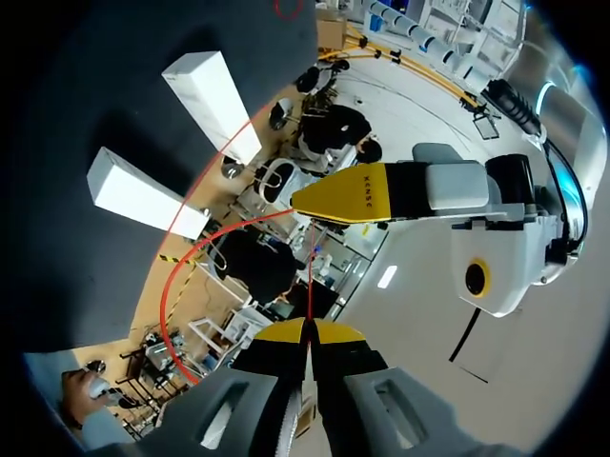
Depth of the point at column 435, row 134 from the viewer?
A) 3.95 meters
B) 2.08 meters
B
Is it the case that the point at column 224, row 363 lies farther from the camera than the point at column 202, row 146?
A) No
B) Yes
B
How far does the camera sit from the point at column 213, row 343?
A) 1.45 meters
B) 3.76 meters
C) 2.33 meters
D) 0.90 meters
C
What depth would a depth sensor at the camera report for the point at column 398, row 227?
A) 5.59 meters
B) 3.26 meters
A
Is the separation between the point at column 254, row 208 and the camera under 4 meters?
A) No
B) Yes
B
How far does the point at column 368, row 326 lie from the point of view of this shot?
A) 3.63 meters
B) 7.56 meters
A
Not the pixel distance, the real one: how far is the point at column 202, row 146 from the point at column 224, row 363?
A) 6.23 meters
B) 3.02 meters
B
